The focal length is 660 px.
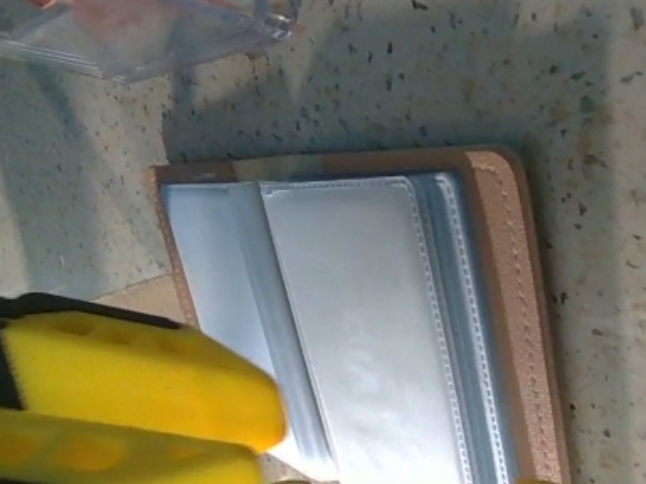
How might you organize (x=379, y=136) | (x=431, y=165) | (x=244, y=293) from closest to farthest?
(x=431, y=165)
(x=379, y=136)
(x=244, y=293)

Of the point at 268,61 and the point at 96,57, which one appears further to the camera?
the point at 96,57

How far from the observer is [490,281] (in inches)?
5.01

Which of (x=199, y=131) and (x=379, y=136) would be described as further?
(x=199, y=131)

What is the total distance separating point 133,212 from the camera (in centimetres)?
27.8

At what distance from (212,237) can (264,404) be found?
0.240ft

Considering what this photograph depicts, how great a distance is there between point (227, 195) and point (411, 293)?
0.07 meters

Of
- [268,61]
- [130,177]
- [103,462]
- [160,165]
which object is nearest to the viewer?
[103,462]

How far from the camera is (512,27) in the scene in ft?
0.38

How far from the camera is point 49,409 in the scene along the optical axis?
0.499 ft

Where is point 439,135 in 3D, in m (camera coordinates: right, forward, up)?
(0.024, 0.136, 0.022)

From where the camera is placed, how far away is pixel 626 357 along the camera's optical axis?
0.381ft

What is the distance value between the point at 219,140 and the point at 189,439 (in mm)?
110

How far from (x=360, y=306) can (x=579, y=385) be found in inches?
2.11

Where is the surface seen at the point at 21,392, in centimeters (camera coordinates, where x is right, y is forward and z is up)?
(-6.6, 15.2, -3.3)

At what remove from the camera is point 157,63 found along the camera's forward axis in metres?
0.20

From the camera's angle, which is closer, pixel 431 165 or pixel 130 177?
pixel 431 165

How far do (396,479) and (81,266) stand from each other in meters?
0.24

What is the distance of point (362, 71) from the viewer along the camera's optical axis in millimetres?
148

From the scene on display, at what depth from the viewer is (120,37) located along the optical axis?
0.608ft

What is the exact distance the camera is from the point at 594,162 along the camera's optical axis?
4.31 inches

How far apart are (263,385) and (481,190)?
0.07m

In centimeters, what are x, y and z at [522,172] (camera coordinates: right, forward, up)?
(3.6, 11.6, 1.3)
